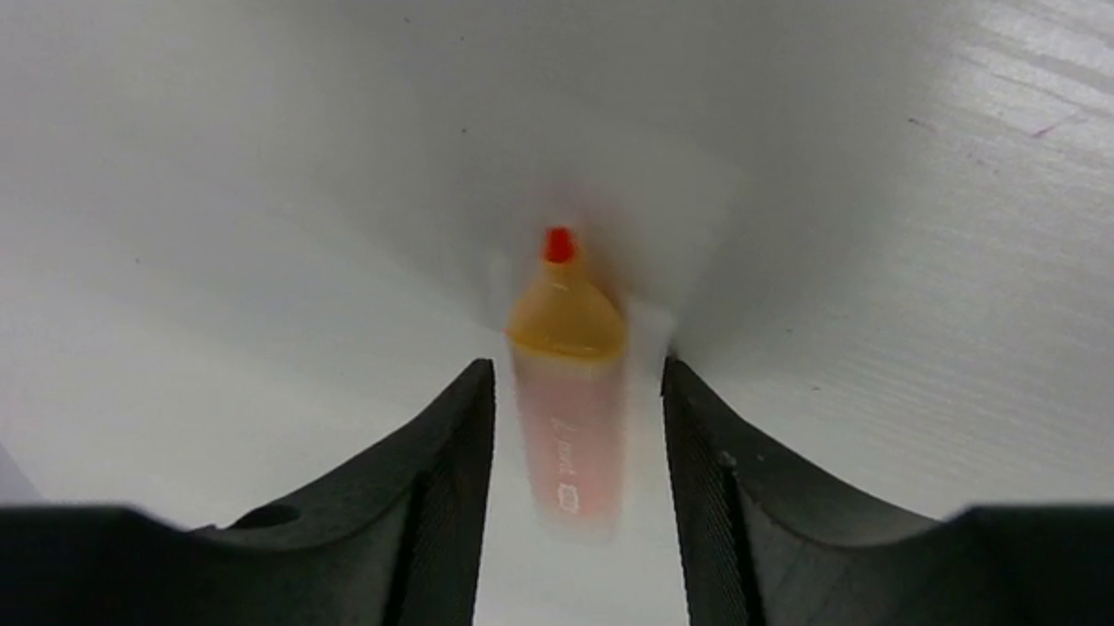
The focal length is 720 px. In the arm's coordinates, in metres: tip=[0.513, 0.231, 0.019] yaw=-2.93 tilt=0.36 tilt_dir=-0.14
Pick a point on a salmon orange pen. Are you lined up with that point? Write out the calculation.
Salmon orange pen: pixel (562, 444)
Going straight down, the gripper lands at: (576, 371)
Offset right in the image ≈ -0.002 m
Offset up in the image ≈ -0.022 m
Image right, in the arm's axes = (cos(yaw), sin(yaw)) = (cos(-2.93), sin(-2.93)) = (-0.978, -0.210)
Image up, in the arm's axes = (-sin(yaw), cos(yaw)) = (0.210, -0.978)
Move = offset right × image right + offset up × image up = -0.002 × (-0.978, -0.210) + (-0.022) × (0.210, -0.978) = (-0.003, 0.022) m
Goal = tip + move = (0.513, 0.231) + (-0.003, 0.022) = (0.510, 0.253) m
Distance to move = √((-0.003)² + 0.022²) = 0.022 m
Lined up (within 0.02 m)? 0.022 ≥ 0.02, so no
